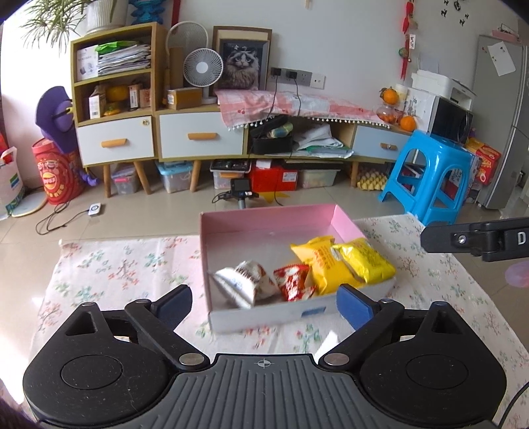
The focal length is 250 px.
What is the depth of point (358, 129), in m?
1.095
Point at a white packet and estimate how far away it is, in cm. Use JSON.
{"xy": [246, 280], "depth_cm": 28.6}
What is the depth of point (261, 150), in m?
1.069
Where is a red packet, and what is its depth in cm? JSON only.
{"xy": [293, 280], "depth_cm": 30.9}
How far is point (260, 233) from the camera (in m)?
0.432
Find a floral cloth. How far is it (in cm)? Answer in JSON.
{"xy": [116, 264], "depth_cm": 34.0}
